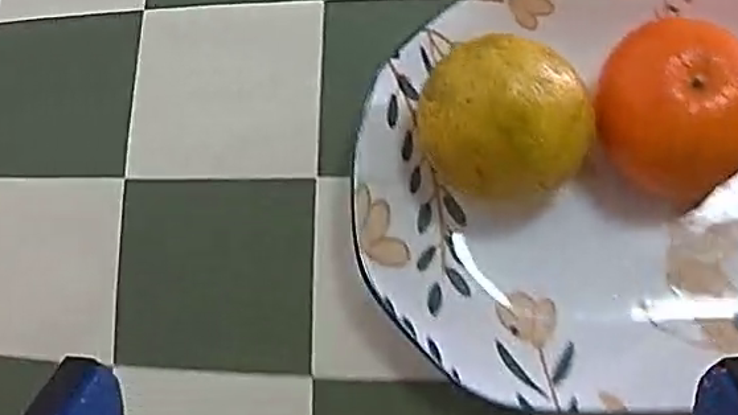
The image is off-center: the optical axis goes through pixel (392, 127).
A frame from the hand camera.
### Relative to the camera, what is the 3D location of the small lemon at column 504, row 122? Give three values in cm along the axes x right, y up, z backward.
(3.1, 0.5, -24.6)

